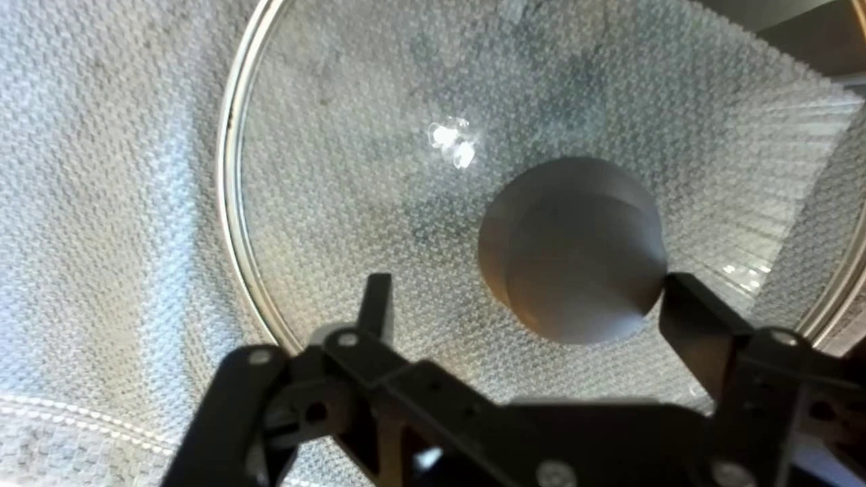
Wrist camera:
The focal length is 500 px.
For a two-finger grasp, how wide is the knob?
Answer: 6.0 cm
